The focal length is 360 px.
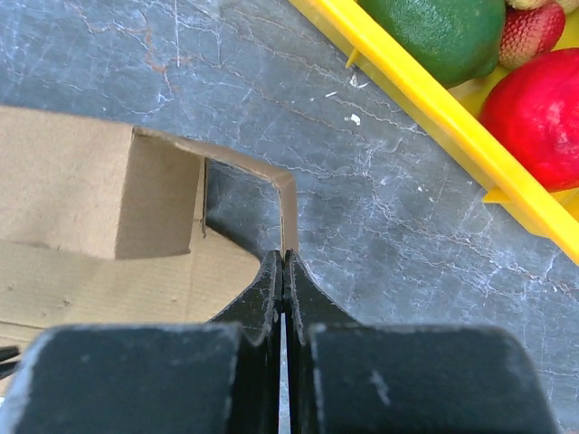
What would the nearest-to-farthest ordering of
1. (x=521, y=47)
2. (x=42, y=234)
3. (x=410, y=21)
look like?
(x=42, y=234) < (x=410, y=21) < (x=521, y=47)

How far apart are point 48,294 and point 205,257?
11.2cm

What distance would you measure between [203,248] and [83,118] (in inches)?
4.70

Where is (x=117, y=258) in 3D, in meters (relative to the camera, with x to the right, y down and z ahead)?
(-0.066, 0.016, 0.137)

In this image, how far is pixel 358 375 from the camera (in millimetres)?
31

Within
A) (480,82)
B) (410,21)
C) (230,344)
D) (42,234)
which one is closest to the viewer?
(230,344)

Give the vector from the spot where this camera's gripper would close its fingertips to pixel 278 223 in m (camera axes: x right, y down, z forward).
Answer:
(-0.004, -0.014, 0.091)

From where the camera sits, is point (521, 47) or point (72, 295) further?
point (72, 295)

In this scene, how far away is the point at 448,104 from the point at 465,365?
170mm

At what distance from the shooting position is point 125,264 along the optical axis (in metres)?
0.235

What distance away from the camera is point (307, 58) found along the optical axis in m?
0.233

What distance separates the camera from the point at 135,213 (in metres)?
0.144

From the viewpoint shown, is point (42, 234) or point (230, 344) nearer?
point (230, 344)

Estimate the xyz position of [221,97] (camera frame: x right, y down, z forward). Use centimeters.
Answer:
(-4.4, -8.0, 23.4)

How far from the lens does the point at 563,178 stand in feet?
0.599

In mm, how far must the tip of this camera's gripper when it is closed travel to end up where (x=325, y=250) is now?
96

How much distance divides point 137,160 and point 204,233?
10.4 cm

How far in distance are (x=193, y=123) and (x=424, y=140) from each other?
0.511ft

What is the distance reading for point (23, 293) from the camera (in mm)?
238

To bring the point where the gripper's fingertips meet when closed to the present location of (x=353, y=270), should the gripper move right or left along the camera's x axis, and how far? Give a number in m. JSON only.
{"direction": "right", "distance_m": 0.047}

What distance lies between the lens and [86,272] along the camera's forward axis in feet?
0.774

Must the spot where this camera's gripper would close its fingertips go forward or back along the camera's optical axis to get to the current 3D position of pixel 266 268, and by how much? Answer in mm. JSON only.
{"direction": "back", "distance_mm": 27}

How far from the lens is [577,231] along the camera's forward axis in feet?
0.582

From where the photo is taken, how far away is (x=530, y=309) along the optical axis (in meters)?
0.246

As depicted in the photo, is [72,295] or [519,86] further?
[72,295]

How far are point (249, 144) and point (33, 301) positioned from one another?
0.182 metres

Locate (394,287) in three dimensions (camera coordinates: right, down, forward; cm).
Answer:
(7.4, 4.9, 24.4)
